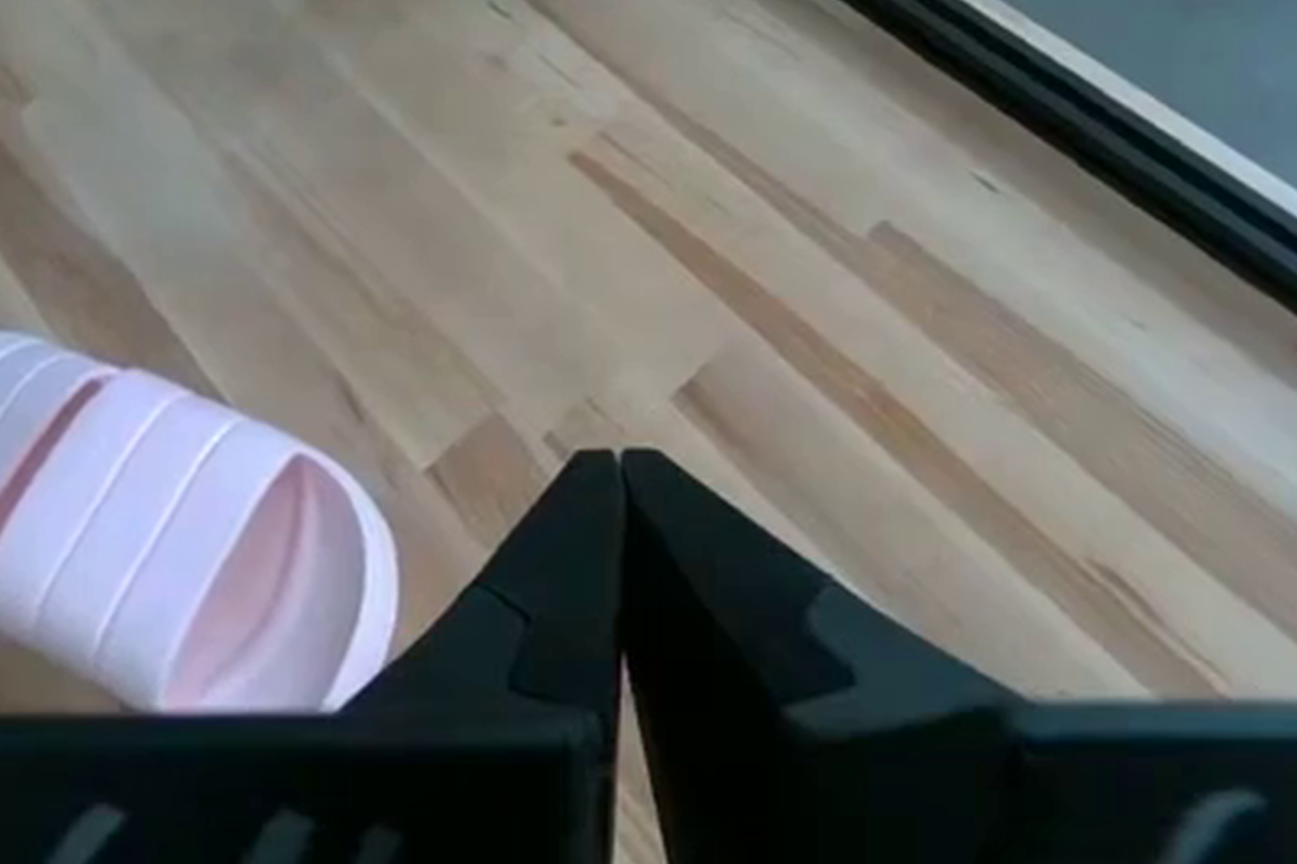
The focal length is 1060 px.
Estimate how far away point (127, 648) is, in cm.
32.4
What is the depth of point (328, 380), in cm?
45.0
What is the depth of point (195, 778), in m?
0.035
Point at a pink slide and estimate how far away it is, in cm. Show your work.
Location: (153, 535)
Edge pixels: (49, 652), (180, 388)
Size in pixels = √((180 − 49)² + (652 − 388)²) = 295 px
True size ≈ 9.3 cm
Distance from the camera = focal length × true size / size in pixels = 1060 × 9.3 / 295 = 33.4 cm
